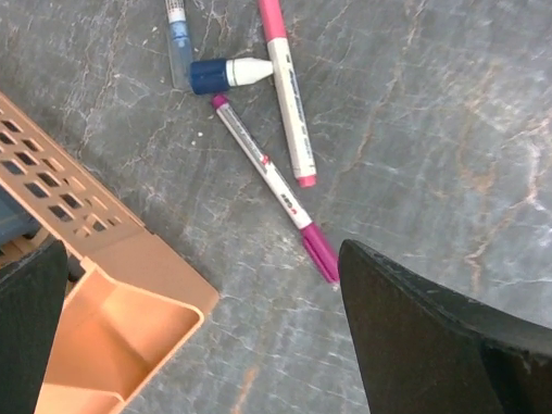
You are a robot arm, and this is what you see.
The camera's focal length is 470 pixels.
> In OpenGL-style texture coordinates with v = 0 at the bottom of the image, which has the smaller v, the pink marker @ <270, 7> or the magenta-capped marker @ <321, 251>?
the magenta-capped marker
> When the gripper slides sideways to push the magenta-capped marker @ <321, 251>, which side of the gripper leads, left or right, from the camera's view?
right
